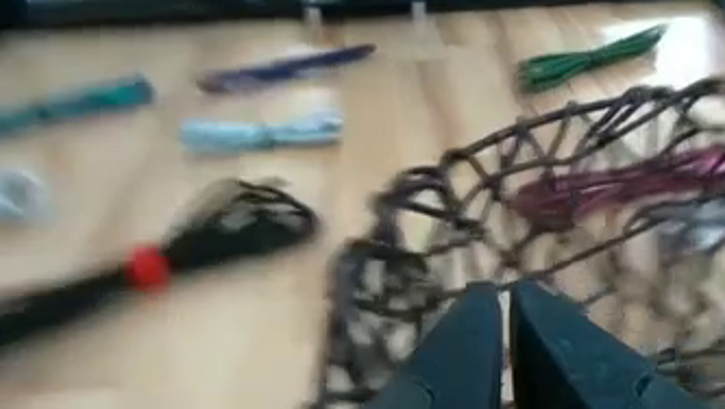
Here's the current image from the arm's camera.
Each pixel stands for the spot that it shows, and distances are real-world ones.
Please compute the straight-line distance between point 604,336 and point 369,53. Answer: 57.1 cm
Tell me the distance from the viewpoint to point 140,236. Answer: 42.3 cm
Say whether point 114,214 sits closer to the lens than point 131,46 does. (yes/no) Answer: Yes
